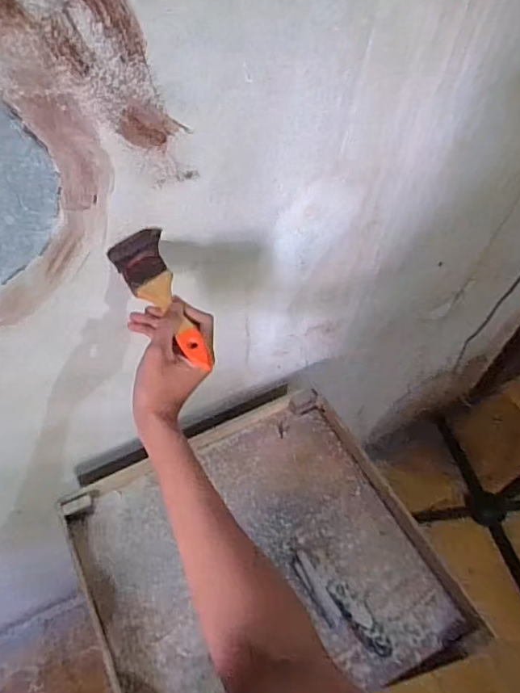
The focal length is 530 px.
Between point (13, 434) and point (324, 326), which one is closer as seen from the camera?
point (13, 434)

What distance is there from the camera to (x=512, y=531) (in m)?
1.751

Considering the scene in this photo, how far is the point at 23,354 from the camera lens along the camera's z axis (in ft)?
2.114

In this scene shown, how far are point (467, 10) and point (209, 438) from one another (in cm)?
75.1

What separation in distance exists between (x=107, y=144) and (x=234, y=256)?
267mm

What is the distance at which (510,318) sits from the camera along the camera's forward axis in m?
1.556

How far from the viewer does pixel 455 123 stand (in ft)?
2.513

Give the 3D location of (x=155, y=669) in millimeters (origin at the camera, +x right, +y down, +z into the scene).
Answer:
(-165, 459, 808)

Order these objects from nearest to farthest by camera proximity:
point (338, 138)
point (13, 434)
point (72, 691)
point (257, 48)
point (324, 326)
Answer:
point (257, 48)
point (338, 138)
point (13, 434)
point (324, 326)
point (72, 691)

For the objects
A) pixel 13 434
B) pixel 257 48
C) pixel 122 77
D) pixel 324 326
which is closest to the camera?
pixel 122 77

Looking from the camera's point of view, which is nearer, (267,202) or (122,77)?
(122,77)

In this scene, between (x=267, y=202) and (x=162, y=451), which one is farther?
(x=267, y=202)

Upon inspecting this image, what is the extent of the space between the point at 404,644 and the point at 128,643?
15.87 inches

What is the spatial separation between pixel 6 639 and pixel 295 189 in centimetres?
136.2

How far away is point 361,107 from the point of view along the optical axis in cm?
64.4

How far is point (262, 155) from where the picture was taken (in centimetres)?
61.4

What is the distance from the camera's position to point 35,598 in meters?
1.398

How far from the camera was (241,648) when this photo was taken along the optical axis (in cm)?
45.1

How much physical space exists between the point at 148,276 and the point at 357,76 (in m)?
0.322

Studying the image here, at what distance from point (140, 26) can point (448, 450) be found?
1673 millimetres

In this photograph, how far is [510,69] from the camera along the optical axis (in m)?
0.749

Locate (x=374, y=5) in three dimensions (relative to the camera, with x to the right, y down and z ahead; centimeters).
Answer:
(10.9, -35.1, 54.1)

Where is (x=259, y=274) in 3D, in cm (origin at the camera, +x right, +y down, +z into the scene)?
(-1.1, -11.1, 78.1)
